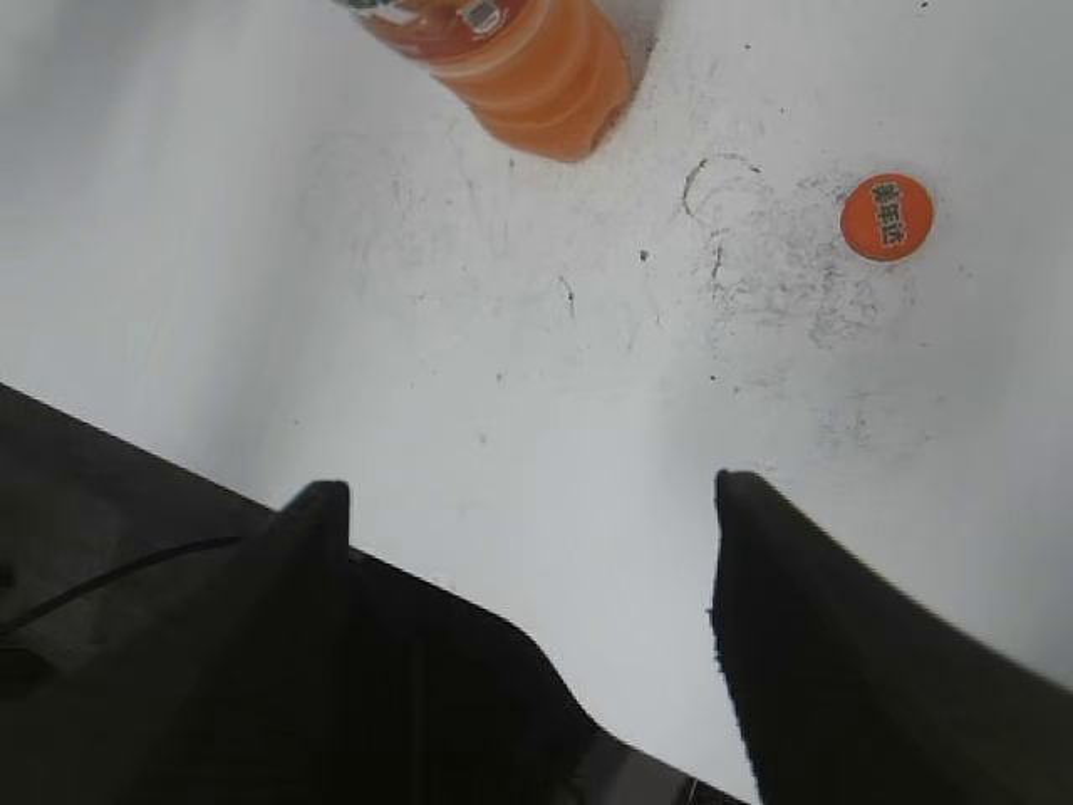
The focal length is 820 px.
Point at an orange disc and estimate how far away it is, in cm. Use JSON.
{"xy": [887, 217], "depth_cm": 28.6}
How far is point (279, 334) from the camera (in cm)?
37.8
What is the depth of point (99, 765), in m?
0.06
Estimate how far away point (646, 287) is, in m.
0.33
